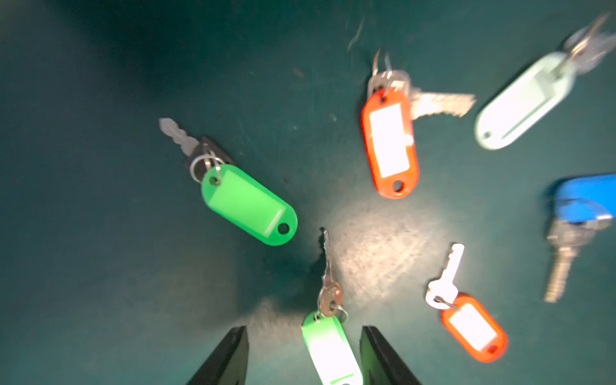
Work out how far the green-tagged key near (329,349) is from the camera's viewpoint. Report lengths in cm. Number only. 11.5
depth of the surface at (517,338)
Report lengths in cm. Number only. 13.1
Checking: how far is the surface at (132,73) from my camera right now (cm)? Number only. 9.5
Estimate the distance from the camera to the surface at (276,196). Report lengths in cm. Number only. 10.3
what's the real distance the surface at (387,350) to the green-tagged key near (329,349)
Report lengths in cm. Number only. 4.7
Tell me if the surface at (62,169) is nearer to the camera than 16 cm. Yes
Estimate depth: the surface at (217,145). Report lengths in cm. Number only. 10.2
